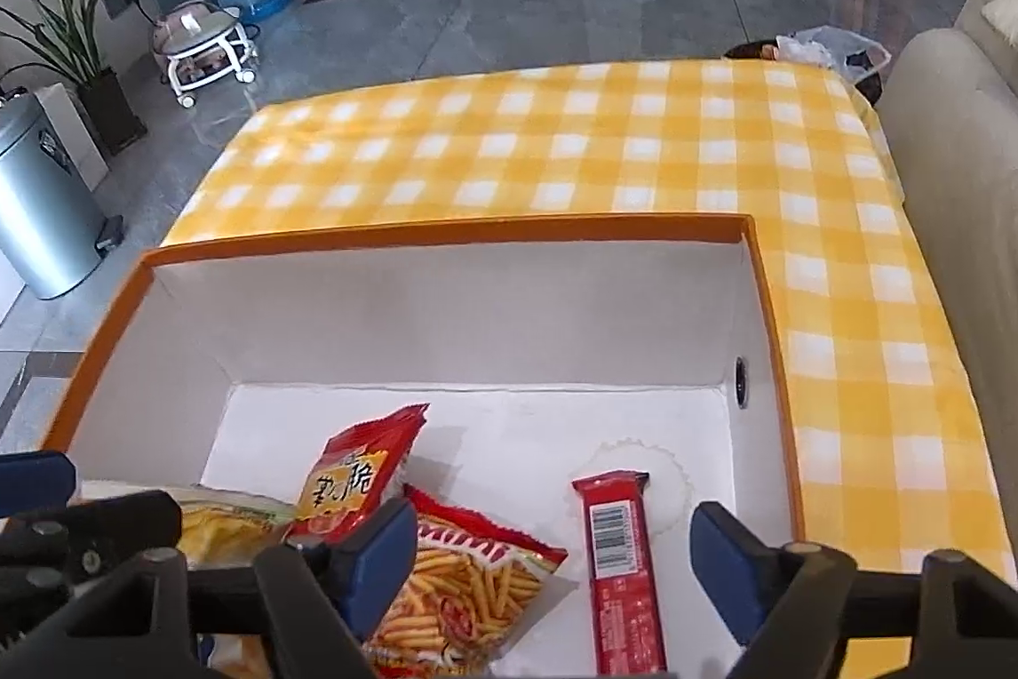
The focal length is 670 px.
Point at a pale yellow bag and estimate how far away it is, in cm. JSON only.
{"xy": [229, 526], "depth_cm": 26.0}
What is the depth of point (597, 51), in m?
1.477
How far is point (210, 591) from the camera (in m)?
0.080
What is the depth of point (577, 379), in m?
0.340
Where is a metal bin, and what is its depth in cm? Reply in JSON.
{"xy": [27, 202], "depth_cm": 98.2}
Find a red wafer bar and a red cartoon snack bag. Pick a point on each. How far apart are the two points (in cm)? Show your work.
Red wafer bar: at (623, 575), depth ≈ 26.4 cm
Red cartoon snack bag: at (352, 477), depth ≈ 28.0 cm
Offset across the image ≈ 12.3 cm
Depth offset = 28.0 - 26.4 = 1.6 cm
Total distance = √(offset across the image² + depth offset²) = √(12.3² + 1.6²) = 12.4 cm
